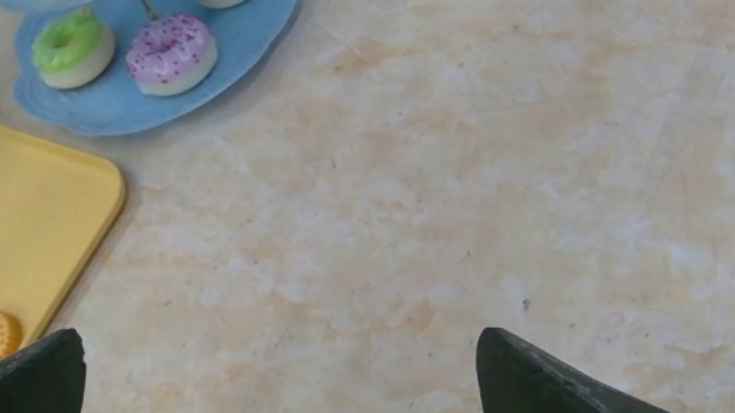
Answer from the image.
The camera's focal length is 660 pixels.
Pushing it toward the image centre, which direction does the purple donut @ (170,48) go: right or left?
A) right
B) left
A)
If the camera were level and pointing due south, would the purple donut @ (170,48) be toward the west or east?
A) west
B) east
B)
